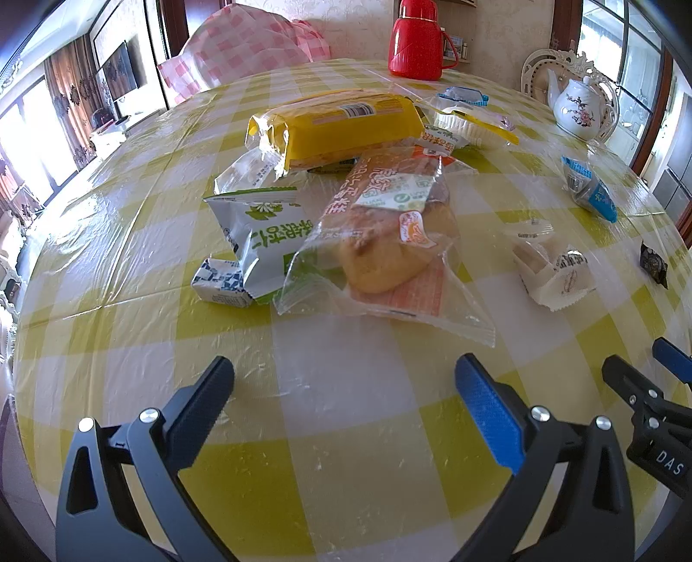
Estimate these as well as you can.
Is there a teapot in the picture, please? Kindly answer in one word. Yes
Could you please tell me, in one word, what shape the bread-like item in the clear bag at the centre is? Round
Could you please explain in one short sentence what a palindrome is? A palindrome is a word or phrase that reads the same forwards and backwards.
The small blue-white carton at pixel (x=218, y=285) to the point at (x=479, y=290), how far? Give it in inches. Approx. 5.5 inches.
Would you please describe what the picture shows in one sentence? Two dark gripper fingers reach over a checked tablecloth holding several packaged snacks, with household furnishings in the background.
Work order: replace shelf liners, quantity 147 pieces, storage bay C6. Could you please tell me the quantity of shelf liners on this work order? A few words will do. 147 pieces
